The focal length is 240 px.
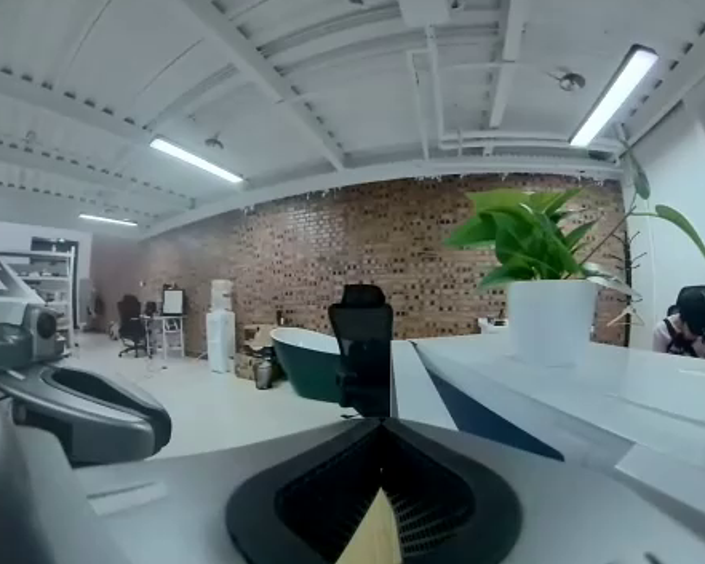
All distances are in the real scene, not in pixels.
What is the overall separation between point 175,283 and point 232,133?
3183mm

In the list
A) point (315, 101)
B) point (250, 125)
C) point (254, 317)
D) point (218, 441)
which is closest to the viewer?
point (218, 441)

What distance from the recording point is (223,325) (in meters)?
3.143

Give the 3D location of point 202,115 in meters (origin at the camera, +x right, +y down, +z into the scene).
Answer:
(-1.592, -1.734, 2.111)

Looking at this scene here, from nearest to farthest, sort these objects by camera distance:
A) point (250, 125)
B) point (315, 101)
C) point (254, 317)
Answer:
point (315, 101), point (250, 125), point (254, 317)

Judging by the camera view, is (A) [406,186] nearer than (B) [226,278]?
Yes

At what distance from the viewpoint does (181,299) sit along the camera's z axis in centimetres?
393.3

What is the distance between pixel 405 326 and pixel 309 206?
6.504ft

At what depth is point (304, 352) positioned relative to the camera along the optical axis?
88.19 inches

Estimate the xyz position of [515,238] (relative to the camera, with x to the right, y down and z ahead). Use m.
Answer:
(0.164, -0.047, 0.211)

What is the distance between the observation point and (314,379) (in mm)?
2228

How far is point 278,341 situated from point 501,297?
7.652ft

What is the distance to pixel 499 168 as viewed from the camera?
2237 millimetres

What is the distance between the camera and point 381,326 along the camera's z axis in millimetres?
1729

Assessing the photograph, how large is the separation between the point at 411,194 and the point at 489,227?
264.9cm

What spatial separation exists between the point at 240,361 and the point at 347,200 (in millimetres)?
2460

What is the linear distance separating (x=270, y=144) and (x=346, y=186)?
1.063m

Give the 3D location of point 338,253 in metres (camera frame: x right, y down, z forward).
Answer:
(-0.178, -0.352, 2.954)

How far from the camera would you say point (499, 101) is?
1.578m

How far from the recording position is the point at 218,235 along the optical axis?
3.819m

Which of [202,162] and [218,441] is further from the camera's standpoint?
[202,162]

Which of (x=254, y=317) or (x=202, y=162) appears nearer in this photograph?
(x=202, y=162)

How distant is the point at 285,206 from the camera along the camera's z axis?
10.934 feet
